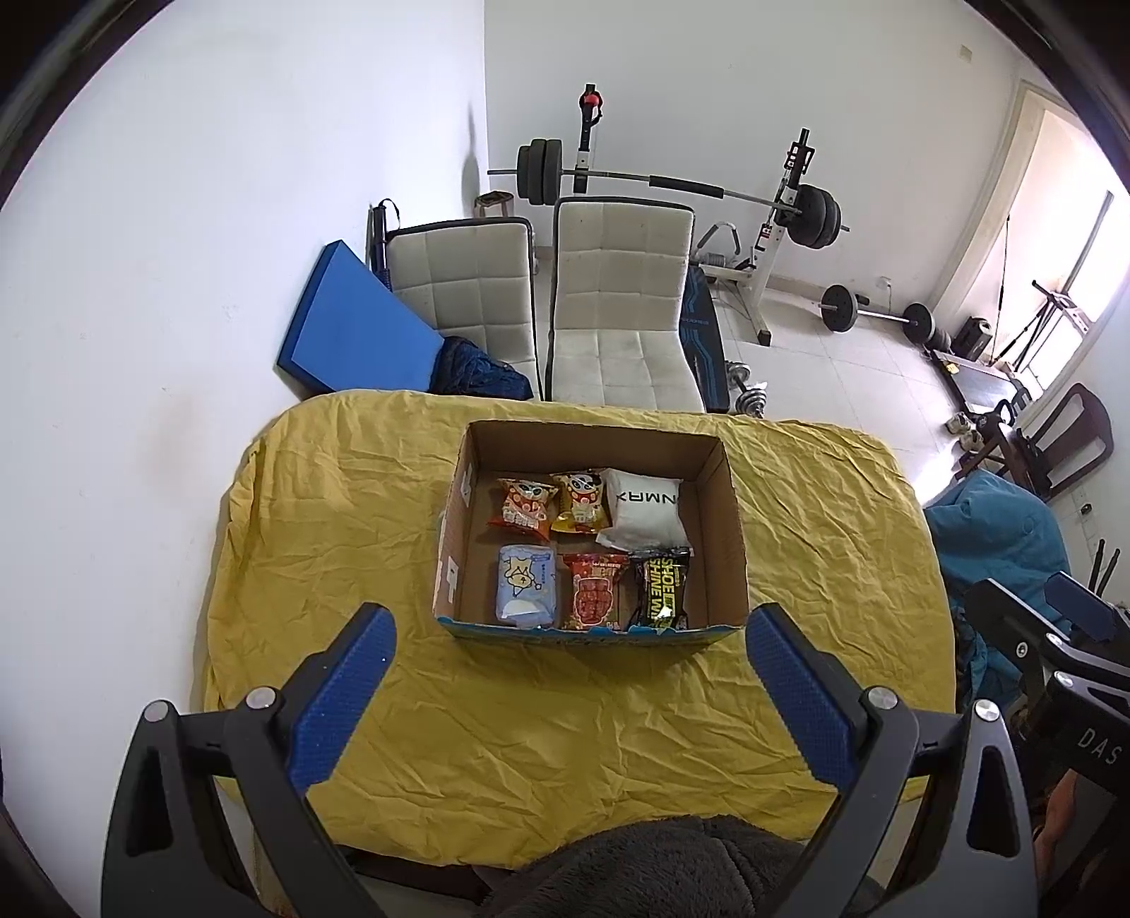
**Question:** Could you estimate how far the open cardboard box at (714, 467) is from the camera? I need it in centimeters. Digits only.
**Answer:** 55.1

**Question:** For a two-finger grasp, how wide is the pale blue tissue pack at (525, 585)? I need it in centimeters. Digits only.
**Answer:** 6.8

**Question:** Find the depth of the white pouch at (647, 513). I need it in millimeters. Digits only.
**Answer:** 523

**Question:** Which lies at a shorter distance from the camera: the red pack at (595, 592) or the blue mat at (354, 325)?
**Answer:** red pack

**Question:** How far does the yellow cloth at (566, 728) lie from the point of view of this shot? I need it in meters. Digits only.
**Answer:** 0.440

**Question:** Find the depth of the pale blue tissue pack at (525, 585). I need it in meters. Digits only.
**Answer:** 0.491

